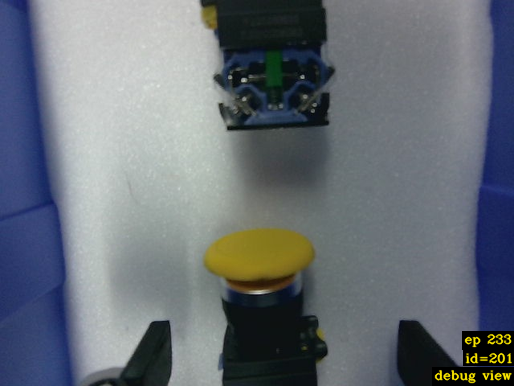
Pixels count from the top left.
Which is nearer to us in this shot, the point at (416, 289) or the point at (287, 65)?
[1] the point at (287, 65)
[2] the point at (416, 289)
1

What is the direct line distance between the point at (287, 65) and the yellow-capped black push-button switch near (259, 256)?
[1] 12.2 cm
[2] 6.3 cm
2

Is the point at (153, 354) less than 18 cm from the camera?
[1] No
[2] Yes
2

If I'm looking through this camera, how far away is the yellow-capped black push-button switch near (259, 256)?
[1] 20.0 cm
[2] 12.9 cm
2

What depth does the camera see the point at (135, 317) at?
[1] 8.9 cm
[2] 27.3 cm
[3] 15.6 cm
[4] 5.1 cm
3

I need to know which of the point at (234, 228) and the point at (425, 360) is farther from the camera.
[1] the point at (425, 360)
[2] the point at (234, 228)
2

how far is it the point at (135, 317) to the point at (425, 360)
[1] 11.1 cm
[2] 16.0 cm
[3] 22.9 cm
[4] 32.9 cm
1

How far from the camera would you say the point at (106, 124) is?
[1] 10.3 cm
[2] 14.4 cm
2

